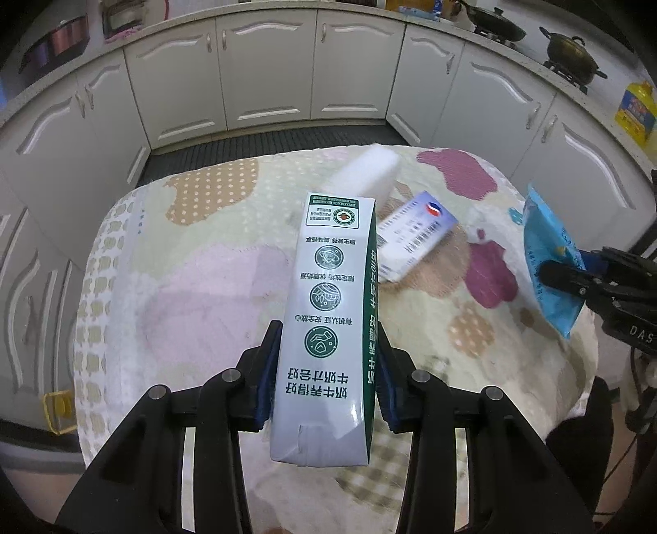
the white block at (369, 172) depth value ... 18.1cm.
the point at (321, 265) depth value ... 10.2cm.
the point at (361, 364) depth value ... 8.3cm.
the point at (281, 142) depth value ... 117.3cm.
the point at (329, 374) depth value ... 8.1cm.
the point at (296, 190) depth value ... 24.9cm.
